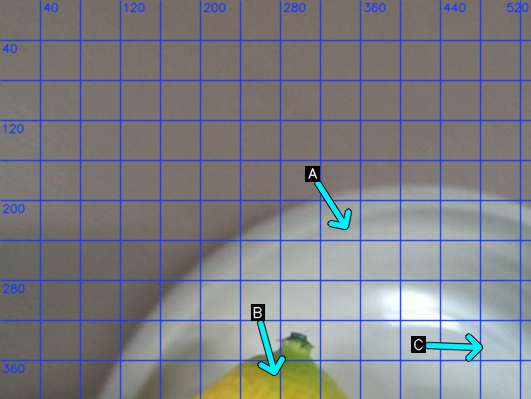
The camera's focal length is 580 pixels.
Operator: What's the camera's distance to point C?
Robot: about 7.2 inches
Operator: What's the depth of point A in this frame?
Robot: about 6.8 inches
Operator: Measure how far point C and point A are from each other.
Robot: about 2.4 inches
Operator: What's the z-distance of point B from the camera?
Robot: about 5.4 inches
